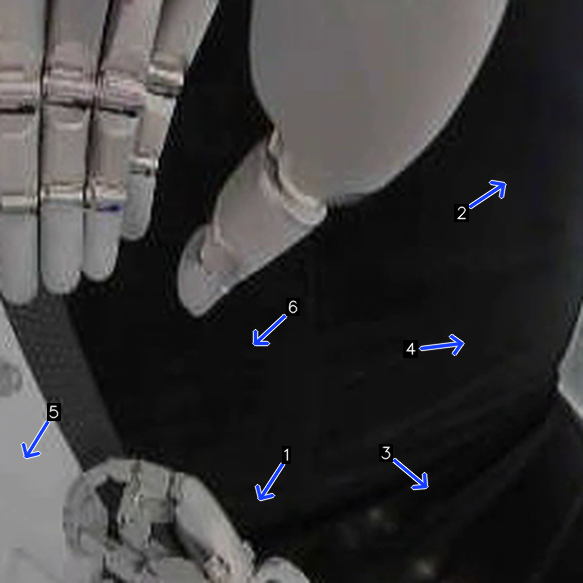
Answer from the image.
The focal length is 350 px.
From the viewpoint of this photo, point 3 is 149cm away.
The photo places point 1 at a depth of 135cm.
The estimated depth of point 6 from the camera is 86cm.
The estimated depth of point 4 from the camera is 113cm.
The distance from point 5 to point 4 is 119cm.
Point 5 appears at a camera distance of 22cm.
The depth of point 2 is 83cm.
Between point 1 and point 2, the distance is 123cm.
